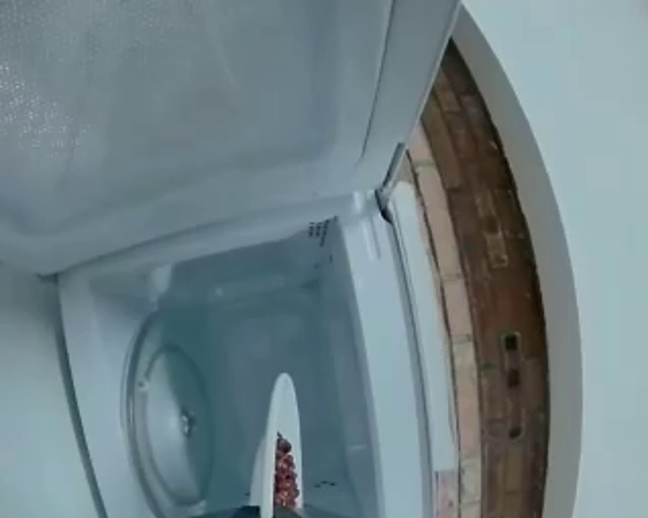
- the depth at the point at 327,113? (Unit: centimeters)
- ~12.6 cm
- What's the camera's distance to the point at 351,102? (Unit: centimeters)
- ~12.3 cm
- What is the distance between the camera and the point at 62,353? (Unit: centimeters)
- ~17.1 cm
